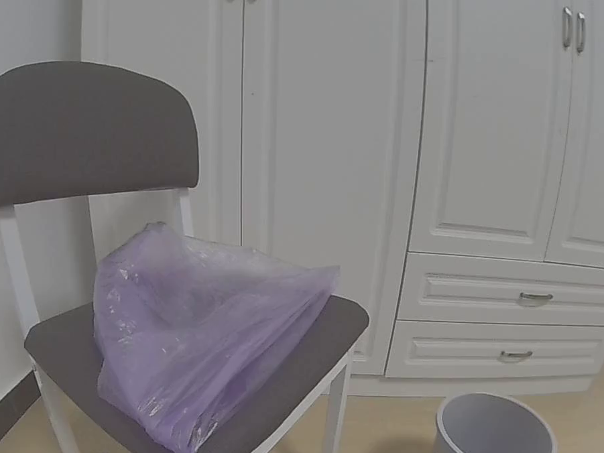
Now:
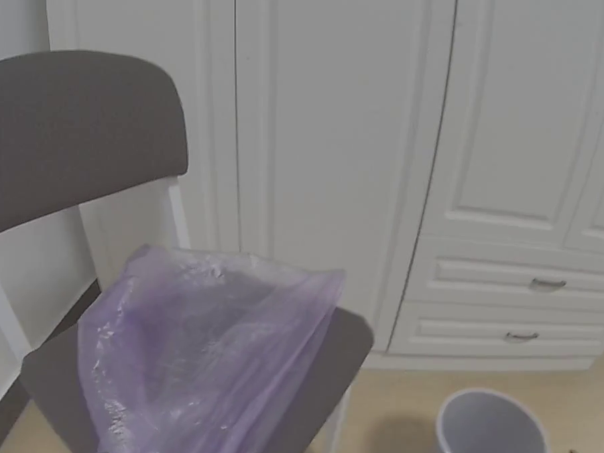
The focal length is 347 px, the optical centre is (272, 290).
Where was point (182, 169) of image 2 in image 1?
[193, 181]
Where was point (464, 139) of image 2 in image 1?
[441, 161]
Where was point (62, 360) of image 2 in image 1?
[69, 328]
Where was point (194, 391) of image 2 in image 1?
[199, 331]
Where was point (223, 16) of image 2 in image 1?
[232, 58]
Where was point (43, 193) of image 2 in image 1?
[74, 173]
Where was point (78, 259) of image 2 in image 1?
[82, 286]
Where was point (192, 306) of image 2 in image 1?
[199, 278]
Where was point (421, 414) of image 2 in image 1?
[422, 435]
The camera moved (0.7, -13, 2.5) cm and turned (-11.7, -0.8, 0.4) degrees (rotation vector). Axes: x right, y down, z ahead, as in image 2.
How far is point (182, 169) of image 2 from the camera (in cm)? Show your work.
In image 1: (193, 181)
Lens distortion: too large to triangulate
Estimated depth ~ 57.8 cm
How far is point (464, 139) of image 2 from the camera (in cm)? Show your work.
In image 1: (441, 161)
Lens distortion: too large to triangulate
Estimated depth ~ 61.0 cm
